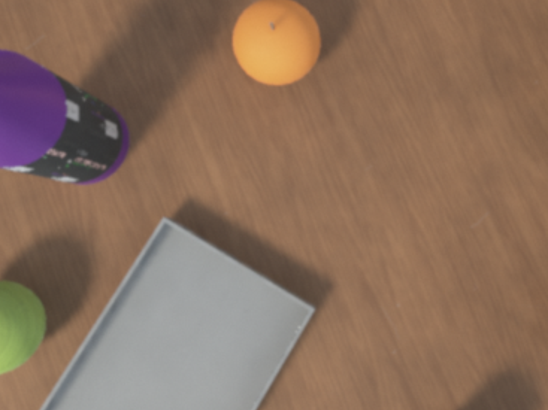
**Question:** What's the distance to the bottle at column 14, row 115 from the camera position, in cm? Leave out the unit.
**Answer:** 35.3

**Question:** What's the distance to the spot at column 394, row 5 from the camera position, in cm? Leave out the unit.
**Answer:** 48.6

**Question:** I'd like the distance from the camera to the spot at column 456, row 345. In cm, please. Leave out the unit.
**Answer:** 46.8

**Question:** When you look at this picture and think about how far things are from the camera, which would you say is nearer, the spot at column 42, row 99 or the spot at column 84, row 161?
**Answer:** spot at column 42, row 99

